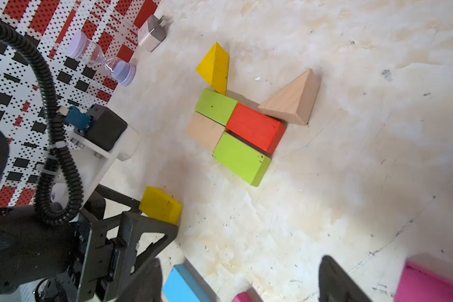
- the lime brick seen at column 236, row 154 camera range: 9.2 in
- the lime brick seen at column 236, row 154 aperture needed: 1.2 in
